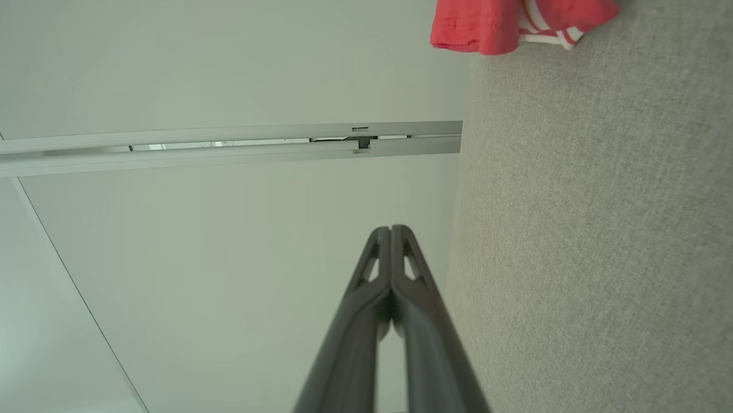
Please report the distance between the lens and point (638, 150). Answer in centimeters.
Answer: It's about 14.9 cm away.
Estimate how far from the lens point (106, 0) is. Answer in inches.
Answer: Close to 24.6 in.
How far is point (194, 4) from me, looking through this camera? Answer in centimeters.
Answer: Its depth is about 63.8 cm.
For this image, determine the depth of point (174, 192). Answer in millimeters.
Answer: 789 mm from the camera.
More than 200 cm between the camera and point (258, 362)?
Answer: no
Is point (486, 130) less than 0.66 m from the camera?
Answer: yes
